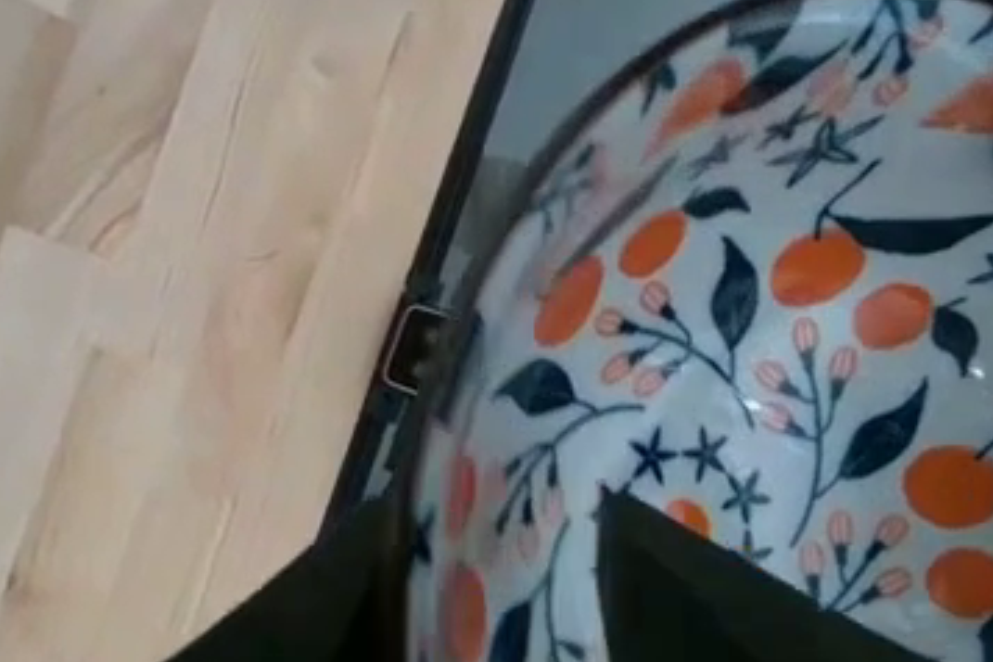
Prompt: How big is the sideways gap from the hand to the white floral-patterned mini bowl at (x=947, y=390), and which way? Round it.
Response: 7 cm right

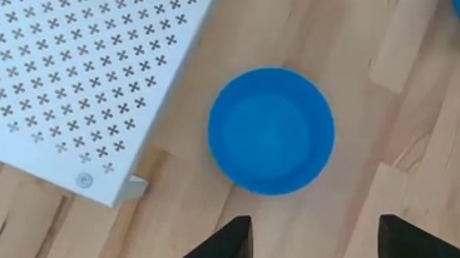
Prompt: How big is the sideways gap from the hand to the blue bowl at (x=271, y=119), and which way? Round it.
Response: 2 cm left

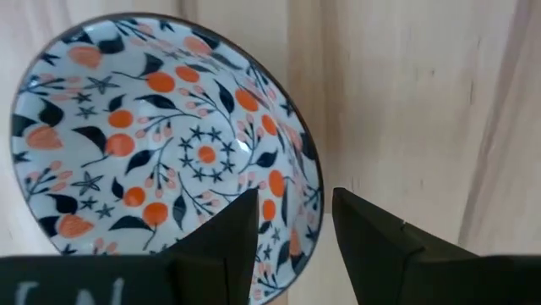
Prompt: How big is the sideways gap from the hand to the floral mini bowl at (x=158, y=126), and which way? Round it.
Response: 7 cm left

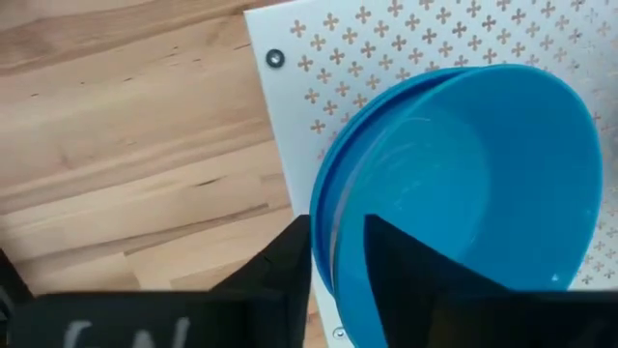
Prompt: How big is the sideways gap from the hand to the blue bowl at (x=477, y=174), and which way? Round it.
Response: 8 cm right

